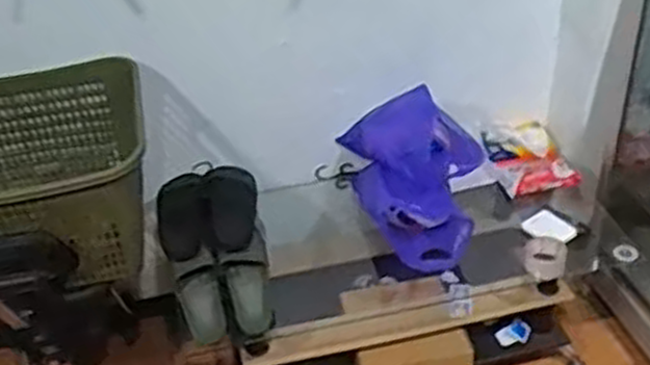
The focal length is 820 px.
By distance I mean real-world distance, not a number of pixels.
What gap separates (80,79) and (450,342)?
38.86 inches

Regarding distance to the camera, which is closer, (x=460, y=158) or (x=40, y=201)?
(x=40, y=201)

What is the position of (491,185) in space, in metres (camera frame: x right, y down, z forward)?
(0.410, 0.008, 2.038)

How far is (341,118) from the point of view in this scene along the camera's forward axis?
200.8 cm

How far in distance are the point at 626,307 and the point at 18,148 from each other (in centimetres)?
151.5

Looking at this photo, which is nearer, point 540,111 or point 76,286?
point 76,286

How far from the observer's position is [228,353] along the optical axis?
2.07 metres

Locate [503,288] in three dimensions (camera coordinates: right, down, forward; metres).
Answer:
(0.398, 0.236, 1.839)

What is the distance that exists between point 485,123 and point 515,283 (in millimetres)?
461

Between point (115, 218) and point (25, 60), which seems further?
point (25, 60)

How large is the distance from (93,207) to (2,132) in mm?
451

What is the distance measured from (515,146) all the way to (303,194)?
0.55 m

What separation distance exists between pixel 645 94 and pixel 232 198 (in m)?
1.13

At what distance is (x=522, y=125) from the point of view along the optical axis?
82.59 inches

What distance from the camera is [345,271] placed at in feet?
6.80

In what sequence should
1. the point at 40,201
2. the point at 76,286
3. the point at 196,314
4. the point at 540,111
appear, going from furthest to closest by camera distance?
the point at 540,111, the point at 196,314, the point at 76,286, the point at 40,201

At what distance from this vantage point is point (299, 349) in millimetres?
1777

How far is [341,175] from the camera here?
82.53 inches

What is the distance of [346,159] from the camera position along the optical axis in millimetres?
2046

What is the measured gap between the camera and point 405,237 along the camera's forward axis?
6.204 ft

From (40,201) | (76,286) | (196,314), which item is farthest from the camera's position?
(196,314)

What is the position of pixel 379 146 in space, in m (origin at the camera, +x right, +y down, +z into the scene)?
(0.125, -0.084, 1.917)

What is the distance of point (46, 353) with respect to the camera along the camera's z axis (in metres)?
1.68
